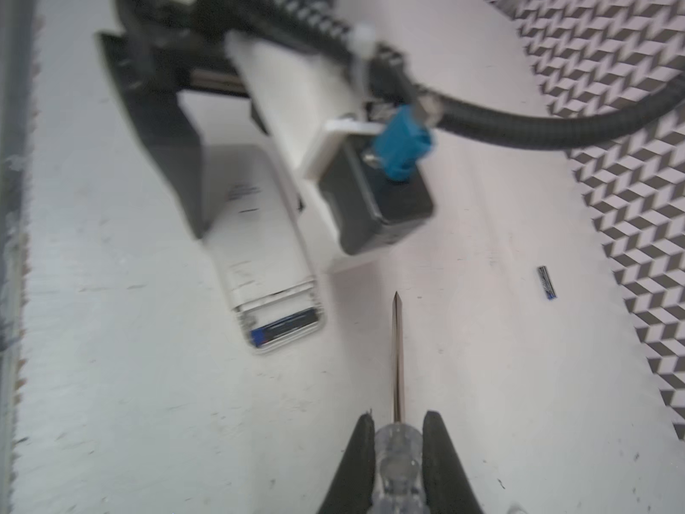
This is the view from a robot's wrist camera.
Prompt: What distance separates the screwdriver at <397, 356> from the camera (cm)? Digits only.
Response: 21.8

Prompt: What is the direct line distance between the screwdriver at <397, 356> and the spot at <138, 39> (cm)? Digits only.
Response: 21.1

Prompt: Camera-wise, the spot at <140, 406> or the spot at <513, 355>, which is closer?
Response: spot at <140, 406>

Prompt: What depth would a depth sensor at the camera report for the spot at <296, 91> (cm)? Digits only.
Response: 11.1

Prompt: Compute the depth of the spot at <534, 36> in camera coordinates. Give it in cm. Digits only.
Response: 59.6

